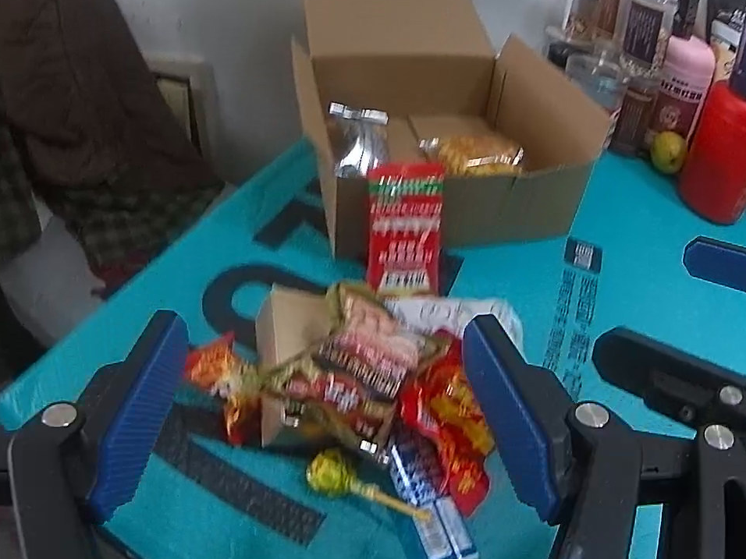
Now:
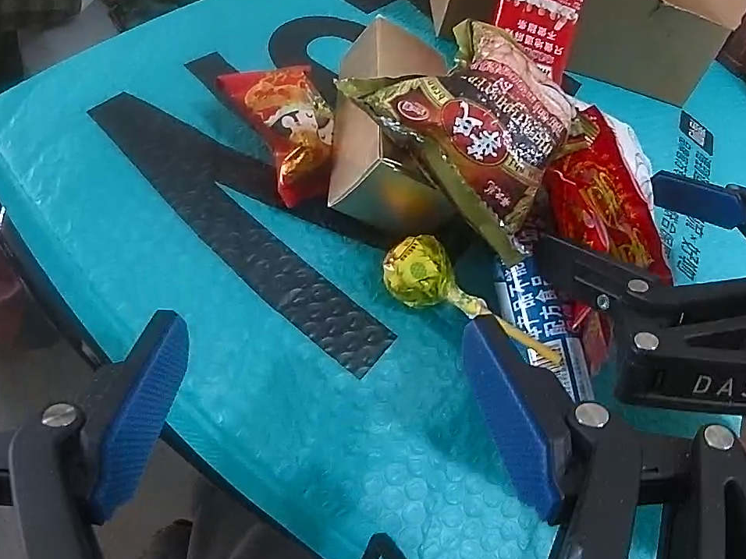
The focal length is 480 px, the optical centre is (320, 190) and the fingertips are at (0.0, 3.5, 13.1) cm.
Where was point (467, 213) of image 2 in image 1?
[347, 443]
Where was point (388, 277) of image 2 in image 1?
[310, 482]
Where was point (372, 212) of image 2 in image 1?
[293, 442]
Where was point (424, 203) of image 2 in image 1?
[322, 434]
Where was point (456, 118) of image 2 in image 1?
[325, 389]
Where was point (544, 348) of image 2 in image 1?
[420, 512]
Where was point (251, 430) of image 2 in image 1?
out of view
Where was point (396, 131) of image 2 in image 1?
[288, 405]
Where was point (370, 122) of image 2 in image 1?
[273, 396]
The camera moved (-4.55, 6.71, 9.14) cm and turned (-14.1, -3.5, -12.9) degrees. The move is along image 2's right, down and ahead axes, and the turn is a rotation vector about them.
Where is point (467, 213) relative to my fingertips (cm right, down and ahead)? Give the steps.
In image 1: (347, 443)
Lens distortion: too large to triangulate
Estimated depth ≈ 15.7 cm
Right of the camera ≈ 5.0 cm
Down from the camera ≈ 0.8 cm
Offset = (right, down, depth) − fingertips = (5.0, 0.8, 15.7) − (0.0, 3.5, 13.1) = (5.0, -2.7, 2.6) cm
Between the fingers? no
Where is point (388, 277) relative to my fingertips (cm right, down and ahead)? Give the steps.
In image 1: (310, 482)
Lens distortion: too large to triangulate
Estimated depth ≈ 17.8 cm
Right of the camera = (x − centre x) × depth / focal length = (388 − 320) × 17.8 / 480 = 2.5 cm
Down from the camera = (y − centre y) × depth / focal length = (277 − 190) × 17.8 / 480 = 3.2 cm
Offset = (right, down, depth) − fingertips = (2.5, 3.2, 17.8) − (0.0, 3.5, 13.1) = (2.5, -0.3, 4.7) cm
Between the fingers? no
